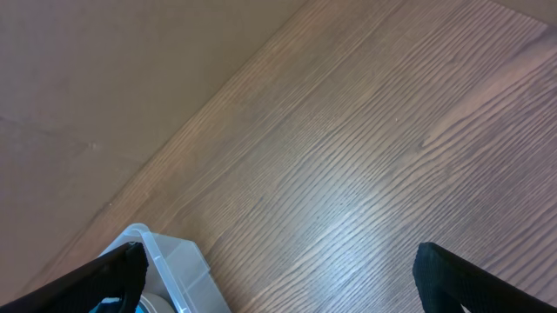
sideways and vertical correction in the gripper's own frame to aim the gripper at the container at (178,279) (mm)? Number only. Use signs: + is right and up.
-136, -246

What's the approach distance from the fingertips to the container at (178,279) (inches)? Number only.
8.2

